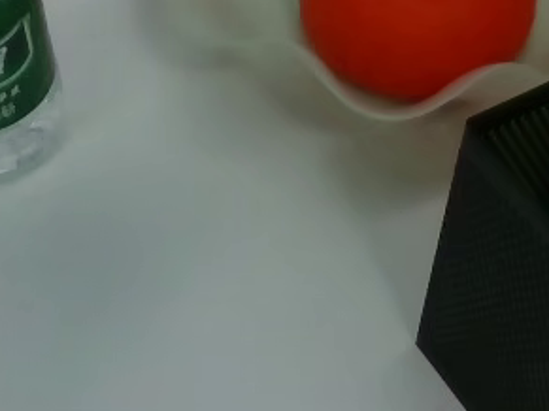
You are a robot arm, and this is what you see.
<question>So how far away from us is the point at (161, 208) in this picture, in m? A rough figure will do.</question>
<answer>I'd say 0.41 m.</answer>
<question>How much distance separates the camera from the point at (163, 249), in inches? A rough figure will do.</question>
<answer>The depth is 16 in.</answer>
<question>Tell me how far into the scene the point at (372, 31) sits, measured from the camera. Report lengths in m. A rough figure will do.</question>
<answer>That's 0.41 m.</answer>
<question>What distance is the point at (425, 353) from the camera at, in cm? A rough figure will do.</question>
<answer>About 37 cm.</answer>
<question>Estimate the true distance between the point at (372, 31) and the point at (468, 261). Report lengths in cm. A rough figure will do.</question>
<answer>Somewhere around 12 cm.</answer>
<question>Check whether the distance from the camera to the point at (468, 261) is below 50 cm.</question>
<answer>Yes</answer>
